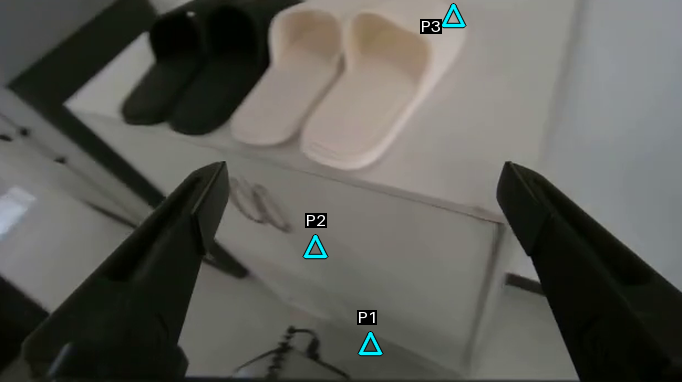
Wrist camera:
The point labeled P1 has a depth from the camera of 0.861 m.
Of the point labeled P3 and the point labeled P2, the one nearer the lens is the point labeled P3.
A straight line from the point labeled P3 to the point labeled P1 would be 0.747 m long.
